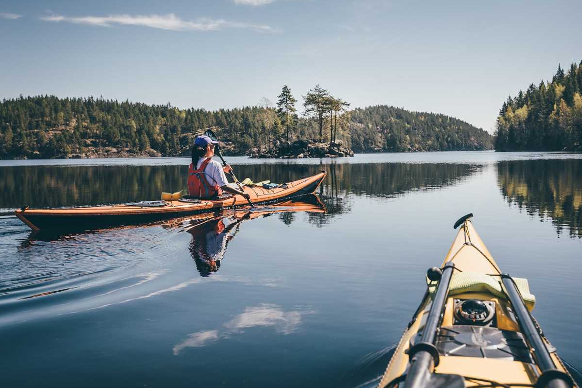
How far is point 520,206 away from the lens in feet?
57.9

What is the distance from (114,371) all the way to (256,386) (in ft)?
5.60

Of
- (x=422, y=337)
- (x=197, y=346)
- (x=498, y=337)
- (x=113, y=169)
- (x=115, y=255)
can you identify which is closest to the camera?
(x=422, y=337)

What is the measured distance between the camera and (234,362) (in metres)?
5.05

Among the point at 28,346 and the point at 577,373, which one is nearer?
the point at 577,373

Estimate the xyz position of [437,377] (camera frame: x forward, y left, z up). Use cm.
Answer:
(287, -99, -124)

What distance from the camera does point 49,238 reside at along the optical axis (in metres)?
11.6

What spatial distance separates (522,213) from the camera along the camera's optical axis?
16001 millimetres

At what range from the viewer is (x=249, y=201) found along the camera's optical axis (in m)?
17.7

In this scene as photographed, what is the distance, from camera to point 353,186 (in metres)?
27.9

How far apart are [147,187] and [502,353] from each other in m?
27.4

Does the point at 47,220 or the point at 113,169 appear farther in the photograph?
the point at 113,169

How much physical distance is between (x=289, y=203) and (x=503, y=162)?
4795cm

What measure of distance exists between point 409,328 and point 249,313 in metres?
3.06

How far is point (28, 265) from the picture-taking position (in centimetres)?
902

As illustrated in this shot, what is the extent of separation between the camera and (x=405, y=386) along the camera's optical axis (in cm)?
269

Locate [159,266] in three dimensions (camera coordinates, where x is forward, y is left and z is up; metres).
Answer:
(9.40, 2.89, -1.60)

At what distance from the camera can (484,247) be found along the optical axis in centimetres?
667

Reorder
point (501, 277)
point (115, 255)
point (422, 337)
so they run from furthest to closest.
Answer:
1. point (115, 255)
2. point (501, 277)
3. point (422, 337)

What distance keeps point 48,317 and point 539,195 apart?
21.9m

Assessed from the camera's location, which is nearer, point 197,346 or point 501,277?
point 501,277

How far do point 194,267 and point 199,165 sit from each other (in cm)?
657

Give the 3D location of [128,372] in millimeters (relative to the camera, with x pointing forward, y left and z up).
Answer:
(4874, 1850, -2024)
